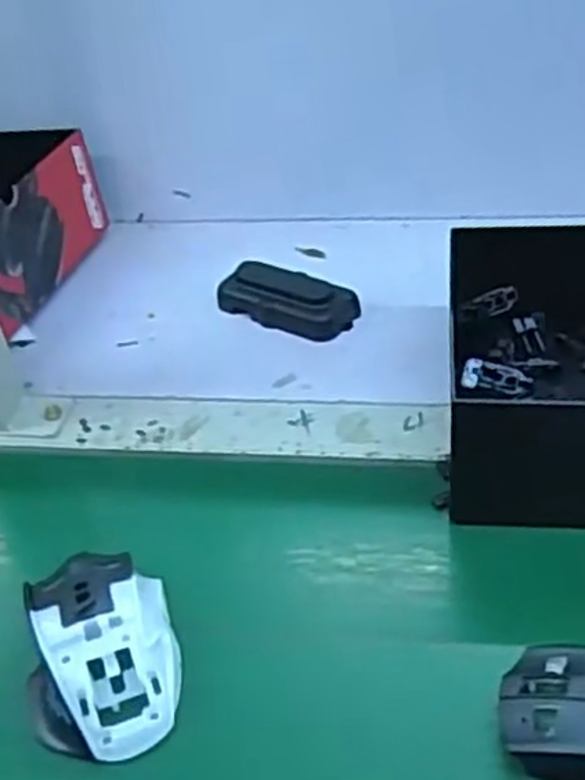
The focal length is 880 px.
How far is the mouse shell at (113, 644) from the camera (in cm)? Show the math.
Endpoints: (102, 552), (102, 763)
True size ~ 10.2 cm
Apparent size = 763 - 552 = 211 px
Distance = focal length * true size / apparent size = 880 * 10.2 / 211 = 42.5 cm
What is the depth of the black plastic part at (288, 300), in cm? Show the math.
Endpoints: (220, 281), (354, 320)
True size ~ 10.3 cm
Apparent size = sqrt((354 - 220)**2 + (320 - 281)**2) = 140 px
Distance = focal length * true size / apparent size = 880 * 10.3 / 140 = 64.7 cm
